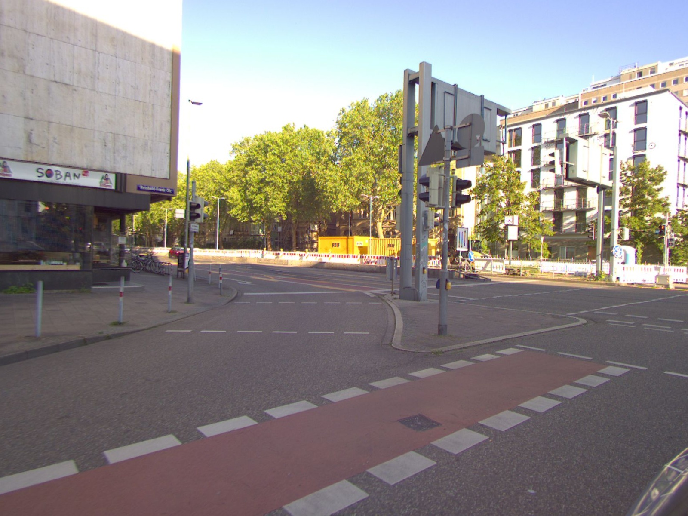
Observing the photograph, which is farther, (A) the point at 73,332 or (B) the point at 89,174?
(B) the point at 89,174

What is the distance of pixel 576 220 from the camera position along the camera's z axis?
166ft

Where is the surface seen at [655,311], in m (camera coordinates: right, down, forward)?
(8.16, 1.36, 11.39)

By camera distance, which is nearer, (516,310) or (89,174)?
(516,310)

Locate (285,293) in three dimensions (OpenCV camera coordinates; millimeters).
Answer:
(-2116, 1232, 15348)

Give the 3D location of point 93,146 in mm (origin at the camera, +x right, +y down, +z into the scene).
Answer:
(-7605, -3249, 12758)

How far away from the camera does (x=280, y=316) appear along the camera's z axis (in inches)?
395

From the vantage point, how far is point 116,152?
13.2 meters

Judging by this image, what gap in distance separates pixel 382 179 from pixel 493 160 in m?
12.2

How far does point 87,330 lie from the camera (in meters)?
7.56

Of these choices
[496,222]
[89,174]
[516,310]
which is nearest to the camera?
[516,310]

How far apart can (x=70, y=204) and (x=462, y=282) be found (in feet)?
53.2

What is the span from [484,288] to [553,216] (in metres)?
40.5

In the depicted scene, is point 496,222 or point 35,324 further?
point 496,222

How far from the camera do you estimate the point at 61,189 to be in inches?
482

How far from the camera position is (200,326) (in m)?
8.67

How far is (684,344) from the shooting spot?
731cm

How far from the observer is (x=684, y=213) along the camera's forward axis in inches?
1642

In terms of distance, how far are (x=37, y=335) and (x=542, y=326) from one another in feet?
30.9

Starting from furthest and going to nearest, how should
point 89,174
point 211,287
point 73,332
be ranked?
point 211,287
point 89,174
point 73,332

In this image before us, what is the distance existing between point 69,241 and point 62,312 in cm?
441

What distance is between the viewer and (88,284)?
42.0ft

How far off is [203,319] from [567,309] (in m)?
9.53
